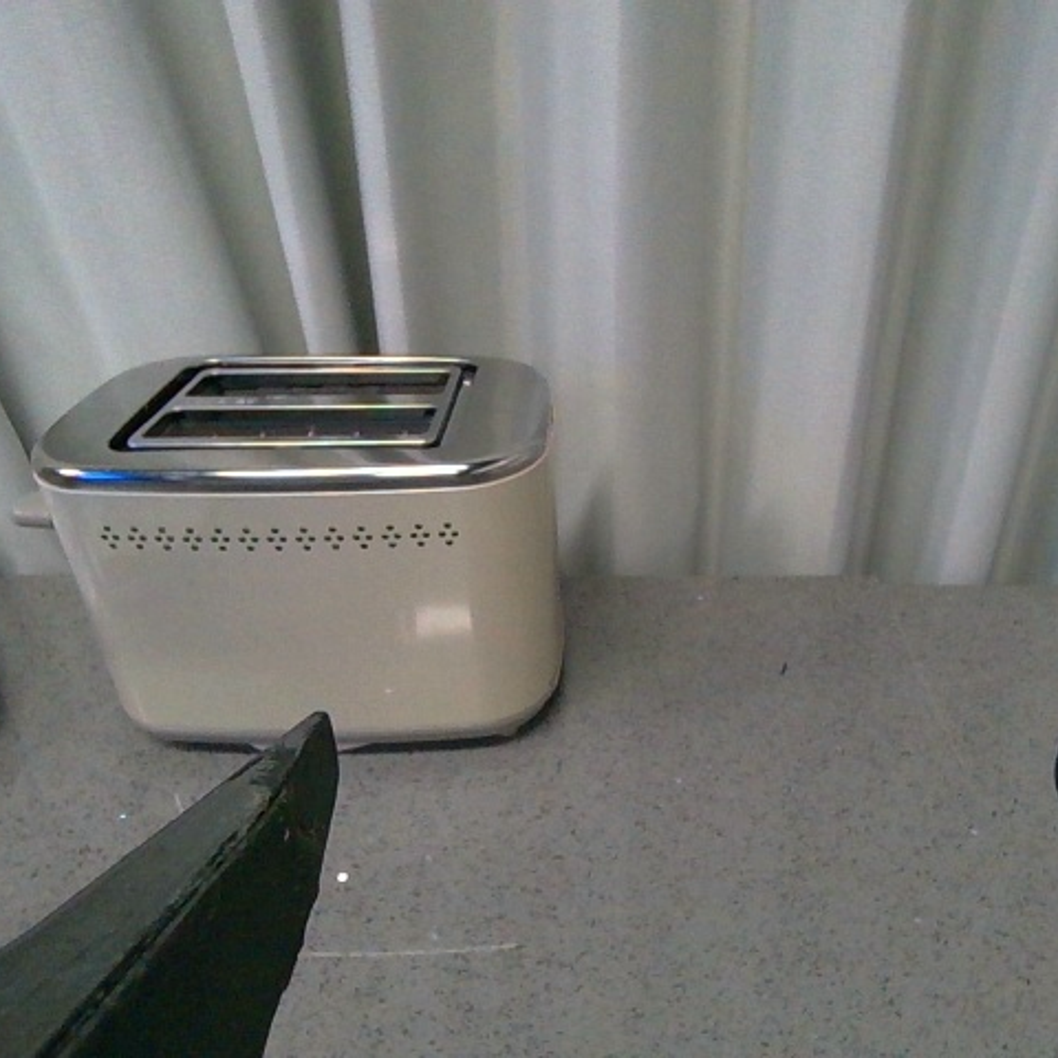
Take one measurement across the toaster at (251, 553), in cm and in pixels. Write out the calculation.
Real span ≈ 24.0 cm
Opposite edges: (68, 560), (557, 544)
Apparent span = √((557 - 68)² + (560 - 544)²) = 489 px
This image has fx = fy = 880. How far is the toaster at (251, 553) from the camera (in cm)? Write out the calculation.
Depth = focal length × real span / apparent span = 880 × 24.0 / 489 = 43.2 cm
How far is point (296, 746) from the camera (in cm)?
8.9
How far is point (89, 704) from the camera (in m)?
0.53
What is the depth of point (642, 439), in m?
0.62
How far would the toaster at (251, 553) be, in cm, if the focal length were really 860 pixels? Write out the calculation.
Depth = focal length × real span / apparent span = 860 × 24.0 / 489 = 42.2 cm
